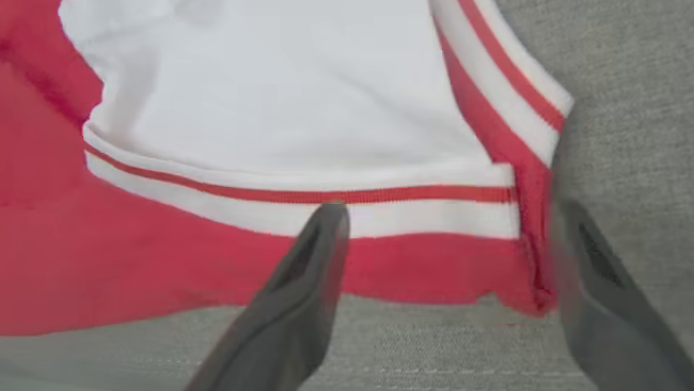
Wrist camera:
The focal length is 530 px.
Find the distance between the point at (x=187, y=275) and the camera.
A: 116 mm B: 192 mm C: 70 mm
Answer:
B
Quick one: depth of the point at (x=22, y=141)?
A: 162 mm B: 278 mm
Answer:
B
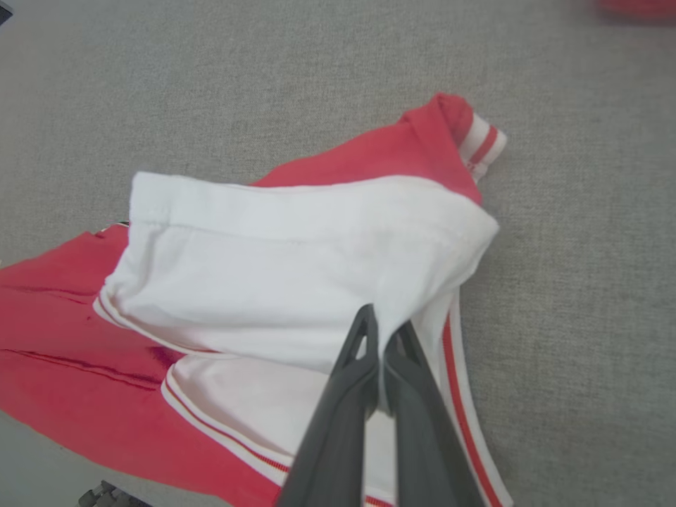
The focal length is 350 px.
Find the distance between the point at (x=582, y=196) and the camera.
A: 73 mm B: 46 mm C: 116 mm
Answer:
C
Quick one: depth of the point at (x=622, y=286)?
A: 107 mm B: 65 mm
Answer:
A
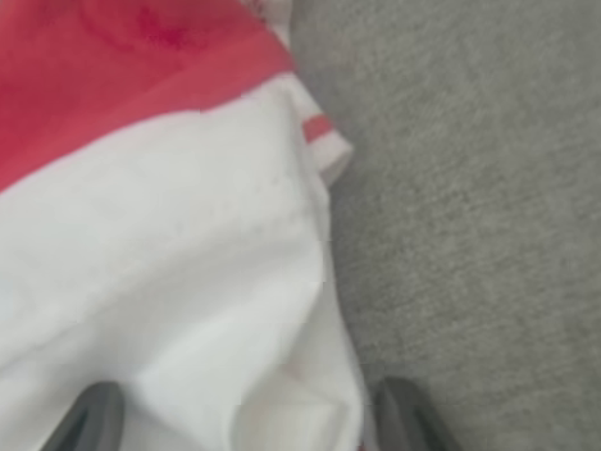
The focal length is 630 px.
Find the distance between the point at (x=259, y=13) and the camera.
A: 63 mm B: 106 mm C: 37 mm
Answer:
B
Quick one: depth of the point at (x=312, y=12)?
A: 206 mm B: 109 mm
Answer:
B
